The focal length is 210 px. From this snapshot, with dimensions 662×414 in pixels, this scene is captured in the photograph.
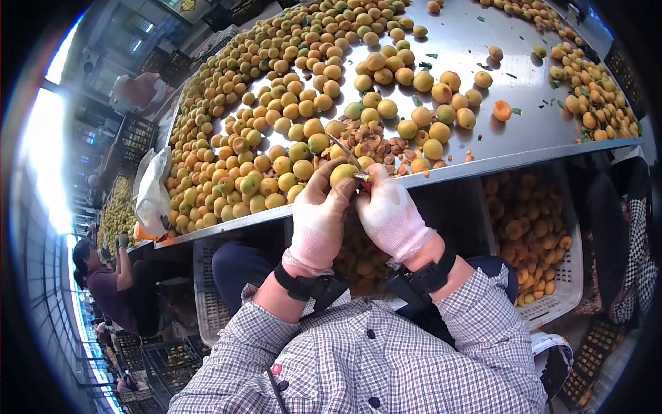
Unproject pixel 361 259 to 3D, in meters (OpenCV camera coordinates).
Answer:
(0.067, 0.145, 0.668)

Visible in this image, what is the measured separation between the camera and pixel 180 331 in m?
1.12

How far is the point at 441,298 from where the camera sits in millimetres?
237

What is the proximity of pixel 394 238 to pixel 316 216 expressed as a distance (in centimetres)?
9.9

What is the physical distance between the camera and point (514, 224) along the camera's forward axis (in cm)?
45.8

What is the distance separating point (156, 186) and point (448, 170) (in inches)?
33.51

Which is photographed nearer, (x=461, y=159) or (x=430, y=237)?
(x=430, y=237)

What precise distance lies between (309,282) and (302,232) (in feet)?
0.24

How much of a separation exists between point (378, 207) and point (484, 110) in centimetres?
38.3

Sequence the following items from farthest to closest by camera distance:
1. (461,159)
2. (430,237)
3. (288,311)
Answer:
(461,159) → (288,311) → (430,237)

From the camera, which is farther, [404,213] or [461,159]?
[461,159]

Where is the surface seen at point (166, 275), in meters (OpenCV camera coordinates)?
(-1.028, 0.364, 0.904)

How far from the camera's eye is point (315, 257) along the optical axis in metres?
0.26

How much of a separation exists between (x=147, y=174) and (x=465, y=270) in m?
0.95

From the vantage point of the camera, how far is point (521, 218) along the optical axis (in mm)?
440

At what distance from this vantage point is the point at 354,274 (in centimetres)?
67.8

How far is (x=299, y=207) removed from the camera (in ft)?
0.89

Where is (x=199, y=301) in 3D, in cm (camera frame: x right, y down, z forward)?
(-62.9, 38.9, 73.8)

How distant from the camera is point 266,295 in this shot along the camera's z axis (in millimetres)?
269

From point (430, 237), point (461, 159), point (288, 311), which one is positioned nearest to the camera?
point (430, 237)

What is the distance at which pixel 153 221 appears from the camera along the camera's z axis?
1.952 feet

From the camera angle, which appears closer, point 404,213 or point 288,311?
point 404,213

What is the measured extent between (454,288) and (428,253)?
5.9 cm
